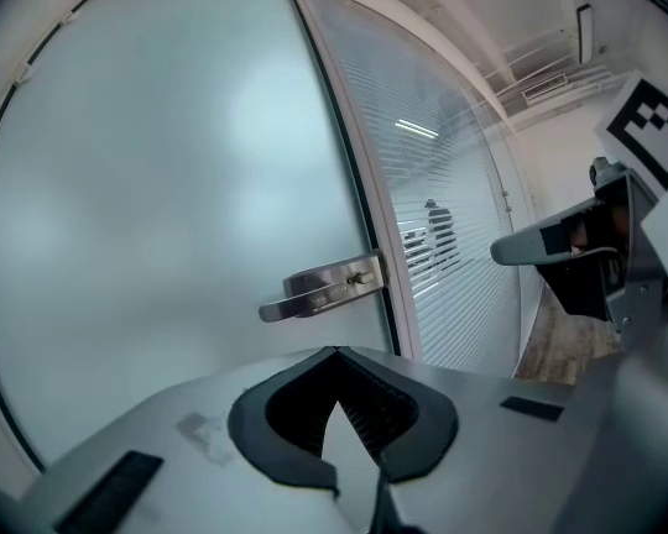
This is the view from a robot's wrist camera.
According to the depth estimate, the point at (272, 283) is 10.1 inches from the camera.
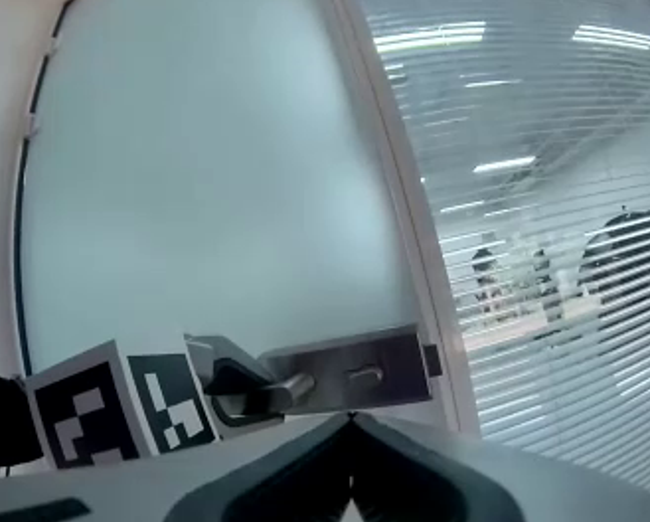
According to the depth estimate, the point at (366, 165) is 18.7 inches from the camera.
